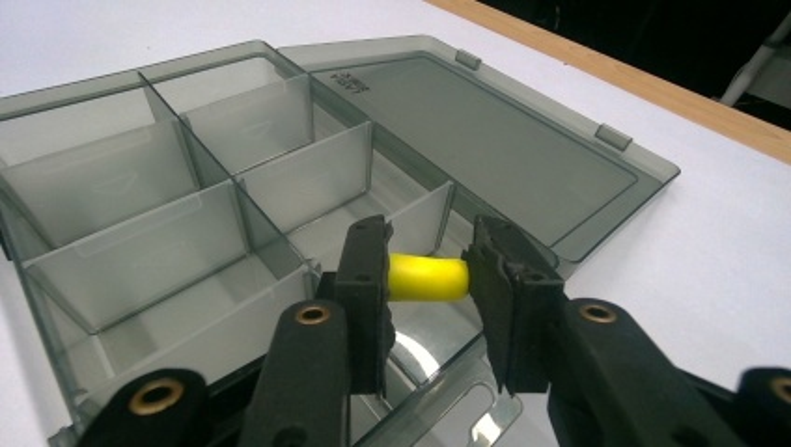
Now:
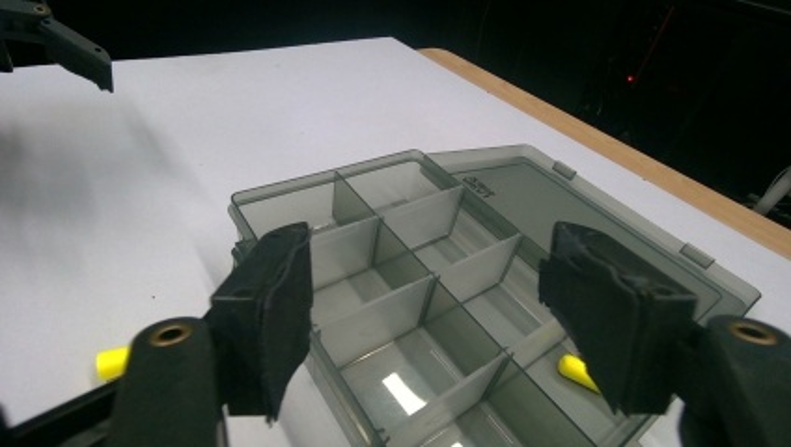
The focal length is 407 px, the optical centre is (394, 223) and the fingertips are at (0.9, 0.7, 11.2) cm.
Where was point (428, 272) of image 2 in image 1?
[227, 177]
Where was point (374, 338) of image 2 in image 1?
[180, 271]
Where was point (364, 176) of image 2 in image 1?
[185, 78]
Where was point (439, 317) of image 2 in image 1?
[275, 241]
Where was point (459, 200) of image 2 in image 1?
[309, 94]
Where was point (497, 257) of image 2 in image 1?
[347, 155]
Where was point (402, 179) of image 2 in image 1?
[243, 82]
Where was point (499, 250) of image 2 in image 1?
[343, 143]
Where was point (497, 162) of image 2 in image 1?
[384, 57]
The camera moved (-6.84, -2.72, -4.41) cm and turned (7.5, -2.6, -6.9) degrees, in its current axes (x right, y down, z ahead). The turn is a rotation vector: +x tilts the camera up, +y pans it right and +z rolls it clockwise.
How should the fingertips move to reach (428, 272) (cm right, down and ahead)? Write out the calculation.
Match in image 1: (227, 177)
Lens distortion: small
Corrected for the turn = (227, 177) rotated by (-7.5, 2.6, 6.9) degrees = (253, 213)
Parallax in x = 253 − 428 = -175 px
Pixels from centre = 253 − 394 = -141 px
Depth = (focal length × move right − pixels from centre × move ahead) ÷ parallax = (407 × (-6.84) − (-141) × (-4.41)) ÷ (-175) = (-2783.88 − 621.81) ÷ (-175) = -3405.69 ÷ (-175) = 19.5 cm
Right of the camera = (x − centre x) × depth ÷ focal length = (428 − 394) × 19.5 ÷ 407 = 1.6 cm
Down from the camera = (y − centre y) × depth ÷ focal length = (272 − 223) × 19.5 ÷ 407 = 2.3 cm
Offset = (right, down, depth) − fingertips = (1.6, 2.3, 19.5) − (0.9, 0.7, 11.2) = (0.7, 1.6, 8.3) cm
Would closing now pinch that exact spot? no
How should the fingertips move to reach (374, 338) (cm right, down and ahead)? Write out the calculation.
Match in image 1: (180, 271)
Lens distortion: small
Corrected for the turn = (180, 271) rotated by (-7.5, 2.6, 6.9) degrees = (192, 299)
Parallax in x = 192 − 374 = -182 px
Pixels from centre = 192 − 394 = -202 px
Depth = (focal length × move right − pixels from centre × move ahead) ÷ parallax = (407 × (-6.84) − (-202) × (-4.41)) ÷ (-182) = (-2783.88 − 890.82) ÷ (-182) = -3674.7 ÷ (-182) = 20.2 cm
Right of the camera = (x − centre x) × depth ÷ focal length = (374 − 394) × 20.2 ÷ 407 = -1.0 cm
Down from the camera = (y − centre y) × depth ÷ focal length = (338 − 223) × 20.2 ÷ 407 = 5.7 cm
Offset = (right, down, depth) − fingertips = (-1.0, 5.7, 20.2) − (0.9, 0.7, 11.2) = (-1.9, 5.0, 9.0) cm
Would closing now pinch that exact spot? no
